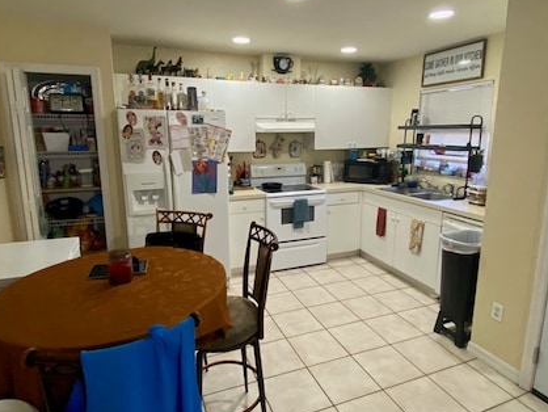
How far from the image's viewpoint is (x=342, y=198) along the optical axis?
4.11 metres

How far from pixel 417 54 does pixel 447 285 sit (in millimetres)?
2664

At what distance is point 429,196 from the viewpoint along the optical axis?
3.57 metres

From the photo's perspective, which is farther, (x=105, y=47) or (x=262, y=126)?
(x=262, y=126)

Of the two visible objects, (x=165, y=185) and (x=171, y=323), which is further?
(x=165, y=185)

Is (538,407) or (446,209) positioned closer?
(538,407)

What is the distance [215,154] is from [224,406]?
2046mm

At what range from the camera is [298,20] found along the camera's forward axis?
2.72 meters

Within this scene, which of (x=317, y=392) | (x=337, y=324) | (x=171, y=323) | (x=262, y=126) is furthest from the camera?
(x=262, y=126)

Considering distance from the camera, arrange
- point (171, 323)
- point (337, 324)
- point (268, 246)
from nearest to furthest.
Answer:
point (171, 323)
point (268, 246)
point (337, 324)

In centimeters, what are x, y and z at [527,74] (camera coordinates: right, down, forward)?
(146, -76, 200)

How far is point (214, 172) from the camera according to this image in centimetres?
330

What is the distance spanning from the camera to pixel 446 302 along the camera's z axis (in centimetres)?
269

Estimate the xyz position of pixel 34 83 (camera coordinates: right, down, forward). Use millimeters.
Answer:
(-2055, -1061, 3036)

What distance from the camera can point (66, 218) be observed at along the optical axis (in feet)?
10.7

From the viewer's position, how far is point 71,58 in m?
2.92

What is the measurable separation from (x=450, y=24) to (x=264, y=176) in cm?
243

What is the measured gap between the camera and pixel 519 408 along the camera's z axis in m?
2.06

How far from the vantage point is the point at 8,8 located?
251 cm

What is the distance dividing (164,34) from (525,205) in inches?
123

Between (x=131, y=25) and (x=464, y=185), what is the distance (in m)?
3.43

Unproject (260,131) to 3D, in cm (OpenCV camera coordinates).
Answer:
(-15, -85, 398)

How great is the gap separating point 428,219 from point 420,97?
5.26 ft
